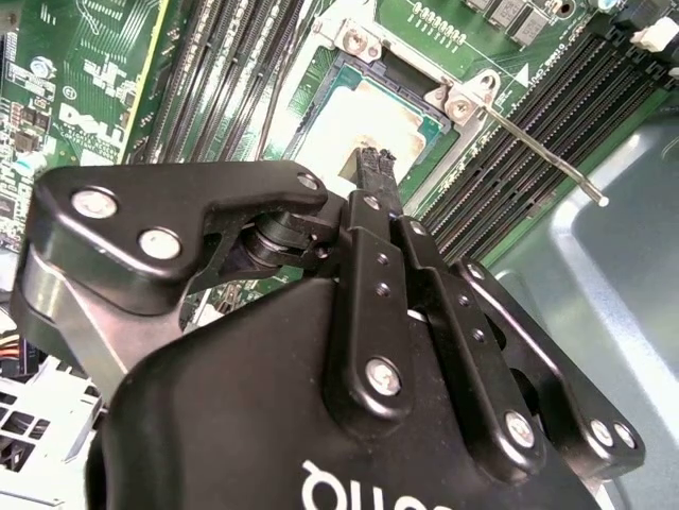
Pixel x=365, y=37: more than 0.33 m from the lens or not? no
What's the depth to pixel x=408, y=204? around 0.189 m
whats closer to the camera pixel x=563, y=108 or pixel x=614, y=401 pixel x=614, y=401
